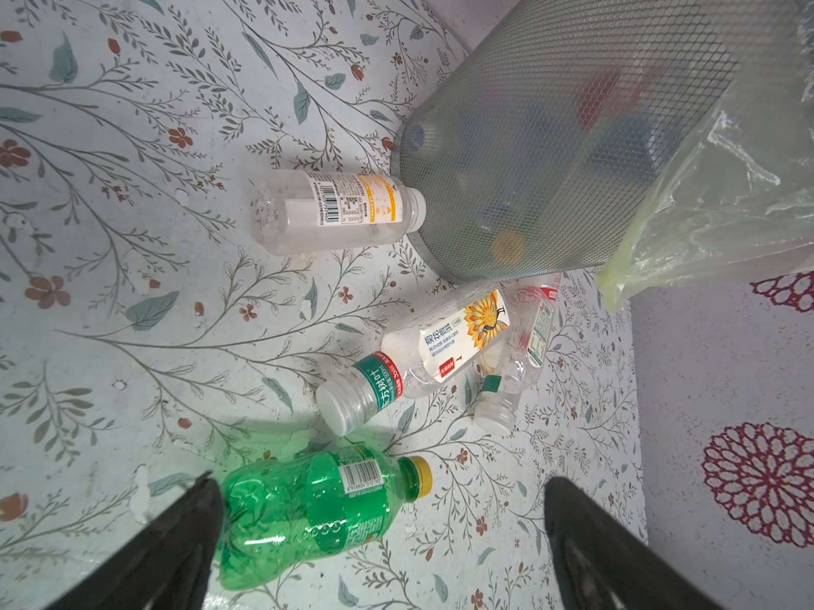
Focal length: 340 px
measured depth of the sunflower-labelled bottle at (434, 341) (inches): 11
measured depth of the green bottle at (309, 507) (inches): 8
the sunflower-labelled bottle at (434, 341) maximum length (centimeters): 20
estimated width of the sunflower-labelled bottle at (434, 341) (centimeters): 6
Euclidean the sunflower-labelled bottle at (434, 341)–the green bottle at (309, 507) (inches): 6
